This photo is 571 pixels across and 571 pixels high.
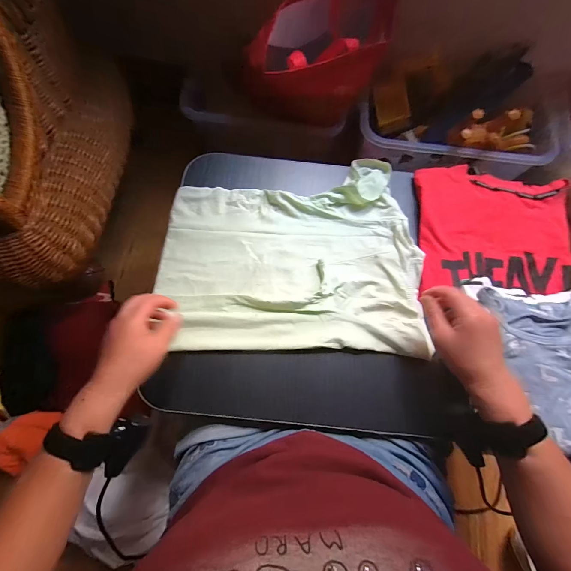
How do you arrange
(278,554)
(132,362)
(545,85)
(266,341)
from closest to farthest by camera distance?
1. (278,554)
2. (132,362)
3. (266,341)
4. (545,85)

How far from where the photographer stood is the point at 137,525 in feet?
1.829

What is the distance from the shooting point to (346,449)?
34.8 cm

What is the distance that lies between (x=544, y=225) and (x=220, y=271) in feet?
1.976

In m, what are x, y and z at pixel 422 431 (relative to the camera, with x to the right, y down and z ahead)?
(0.222, 0.238, 0.473)

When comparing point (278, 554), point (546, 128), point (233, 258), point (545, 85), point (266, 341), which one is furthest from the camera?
point (545, 85)

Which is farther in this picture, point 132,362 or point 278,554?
point 132,362

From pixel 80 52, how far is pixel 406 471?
1.099 metres

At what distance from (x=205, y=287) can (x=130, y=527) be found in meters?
0.484

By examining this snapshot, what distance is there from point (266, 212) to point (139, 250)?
0.557 m

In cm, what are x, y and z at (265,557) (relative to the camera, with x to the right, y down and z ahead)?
(-1.4, 18.7, 20.1)

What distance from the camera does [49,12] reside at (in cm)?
63.5

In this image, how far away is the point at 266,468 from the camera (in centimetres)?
31.4

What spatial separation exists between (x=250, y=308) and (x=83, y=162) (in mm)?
477

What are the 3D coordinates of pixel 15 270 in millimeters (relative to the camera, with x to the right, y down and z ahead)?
(-483, -26, 521)

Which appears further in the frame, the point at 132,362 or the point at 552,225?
the point at 552,225

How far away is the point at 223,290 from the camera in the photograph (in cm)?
49.6

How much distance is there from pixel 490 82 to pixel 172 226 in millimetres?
967

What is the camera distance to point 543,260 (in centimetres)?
52.1

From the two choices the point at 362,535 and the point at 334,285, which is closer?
the point at 362,535

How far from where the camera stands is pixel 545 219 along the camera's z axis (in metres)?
0.544

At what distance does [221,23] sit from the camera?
65.9cm

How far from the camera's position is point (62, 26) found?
2.164ft
